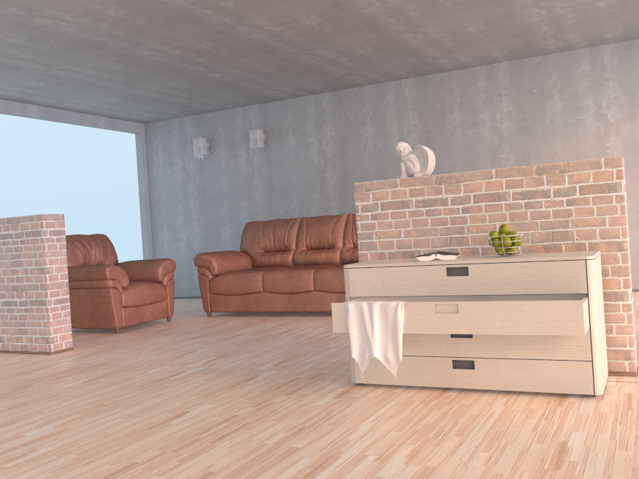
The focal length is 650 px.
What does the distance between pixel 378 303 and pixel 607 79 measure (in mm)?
4715

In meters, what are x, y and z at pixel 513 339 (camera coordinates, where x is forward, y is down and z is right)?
(2.89, 0.45, 0.87)

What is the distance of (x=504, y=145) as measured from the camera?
6880mm

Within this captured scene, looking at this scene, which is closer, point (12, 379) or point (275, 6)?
point (12, 379)

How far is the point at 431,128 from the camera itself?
23.8 feet

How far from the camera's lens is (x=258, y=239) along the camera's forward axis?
23.4 ft

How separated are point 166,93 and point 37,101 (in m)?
1.46

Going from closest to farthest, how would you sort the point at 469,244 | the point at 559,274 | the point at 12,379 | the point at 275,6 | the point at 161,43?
the point at 559,274
the point at 469,244
the point at 12,379
the point at 275,6
the point at 161,43

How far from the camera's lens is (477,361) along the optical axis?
9.74 ft

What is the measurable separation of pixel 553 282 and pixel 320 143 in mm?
5363

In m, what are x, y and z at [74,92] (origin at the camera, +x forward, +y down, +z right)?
(7.04, -1.59, -2.65)

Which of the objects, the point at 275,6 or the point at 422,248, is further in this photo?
the point at 275,6

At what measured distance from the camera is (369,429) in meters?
2.55

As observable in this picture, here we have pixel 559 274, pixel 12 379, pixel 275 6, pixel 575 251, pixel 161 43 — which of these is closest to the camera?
pixel 559 274

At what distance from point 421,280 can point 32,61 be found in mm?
4454

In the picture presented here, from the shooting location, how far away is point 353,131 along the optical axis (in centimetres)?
768

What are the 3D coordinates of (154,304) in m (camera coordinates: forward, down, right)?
(6.24, 0.63, -1.58)

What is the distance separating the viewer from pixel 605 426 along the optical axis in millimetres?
2393

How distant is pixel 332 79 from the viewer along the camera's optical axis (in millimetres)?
7188

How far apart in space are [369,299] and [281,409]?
75cm

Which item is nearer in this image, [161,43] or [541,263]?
[541,263]

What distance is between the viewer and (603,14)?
543 cm

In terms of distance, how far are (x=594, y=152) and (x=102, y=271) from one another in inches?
192
